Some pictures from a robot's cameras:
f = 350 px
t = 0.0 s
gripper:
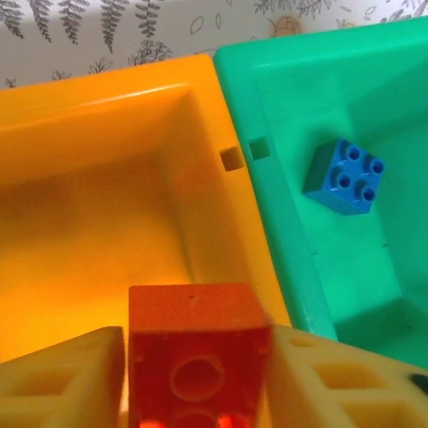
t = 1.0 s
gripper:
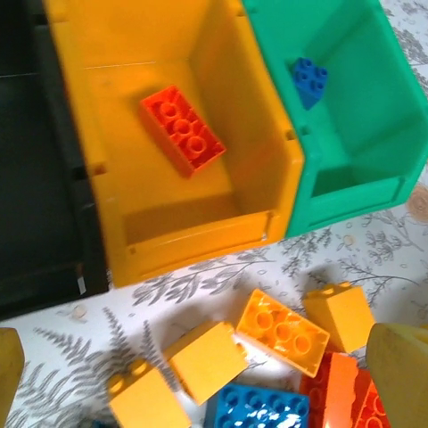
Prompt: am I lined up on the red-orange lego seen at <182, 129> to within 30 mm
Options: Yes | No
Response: Yes

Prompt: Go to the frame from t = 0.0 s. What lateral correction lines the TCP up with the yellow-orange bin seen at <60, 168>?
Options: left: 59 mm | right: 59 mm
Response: left: 59 mm

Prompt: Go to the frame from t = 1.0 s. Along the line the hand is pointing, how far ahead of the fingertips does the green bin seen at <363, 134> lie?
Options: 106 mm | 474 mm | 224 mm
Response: 224 mm

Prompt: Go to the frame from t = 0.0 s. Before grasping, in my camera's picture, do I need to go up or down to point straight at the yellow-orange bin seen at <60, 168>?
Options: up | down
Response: up

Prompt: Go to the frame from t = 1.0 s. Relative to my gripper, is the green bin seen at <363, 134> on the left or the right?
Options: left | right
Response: right

